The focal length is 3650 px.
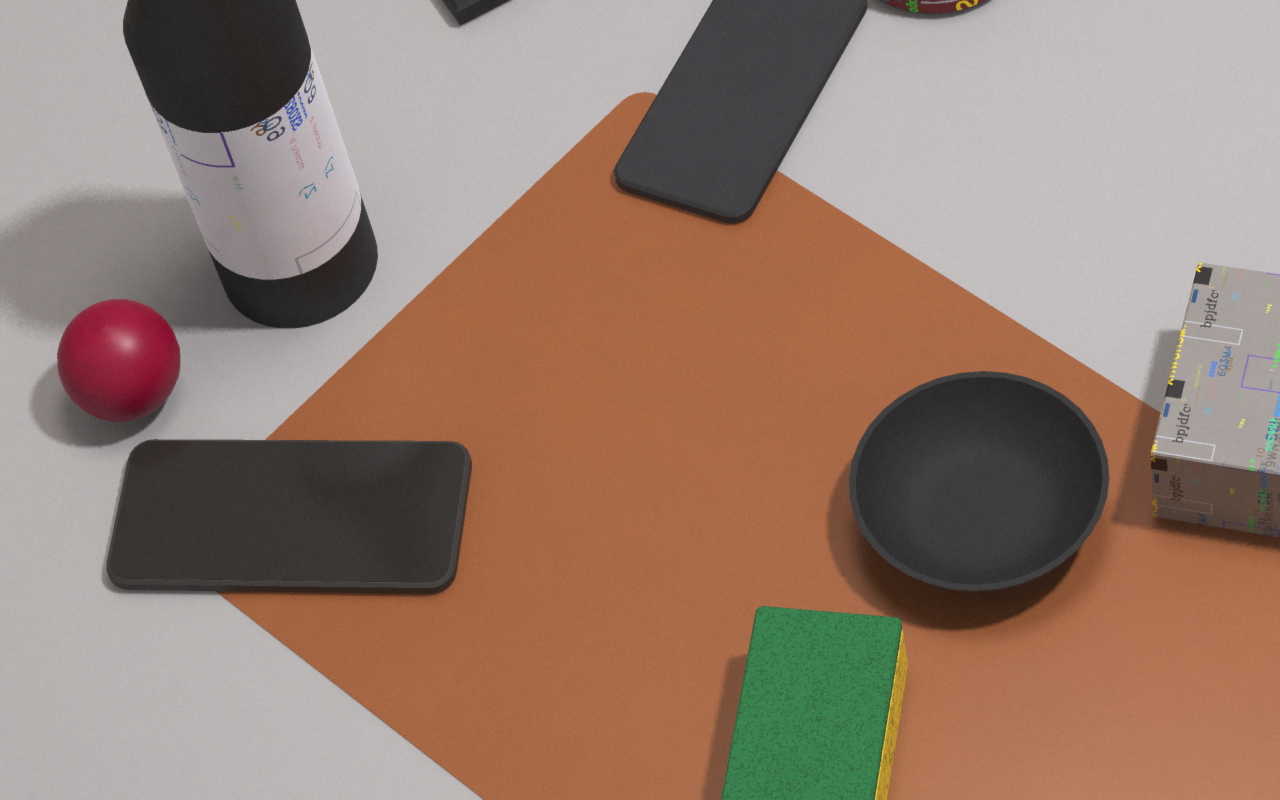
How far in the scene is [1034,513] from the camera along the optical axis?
1600mm

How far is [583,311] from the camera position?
1700 millimetres

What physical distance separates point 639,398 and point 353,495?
13.8cm

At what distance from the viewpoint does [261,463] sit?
1.668 meters

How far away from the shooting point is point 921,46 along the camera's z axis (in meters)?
1.761

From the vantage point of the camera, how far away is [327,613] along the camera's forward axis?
1.627 meters

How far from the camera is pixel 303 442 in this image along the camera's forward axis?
5.482 ft

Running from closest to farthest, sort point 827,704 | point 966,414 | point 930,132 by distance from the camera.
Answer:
point 827,704 → point 966,414 → point 930,132

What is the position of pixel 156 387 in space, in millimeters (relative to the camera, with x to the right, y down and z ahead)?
(-221, -6, 1671)

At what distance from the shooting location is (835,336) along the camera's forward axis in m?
1.673

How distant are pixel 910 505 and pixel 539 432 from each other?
0.177 meters

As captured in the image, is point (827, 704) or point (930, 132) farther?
point (930, 132)

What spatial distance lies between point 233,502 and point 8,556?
4.24 inches

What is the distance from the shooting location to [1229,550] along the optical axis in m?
1.581

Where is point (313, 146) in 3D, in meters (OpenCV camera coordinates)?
(-0.146, -0.113, 1.632)

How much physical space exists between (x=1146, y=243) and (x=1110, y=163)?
0.050 meters

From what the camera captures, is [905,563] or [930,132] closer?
[905,563]
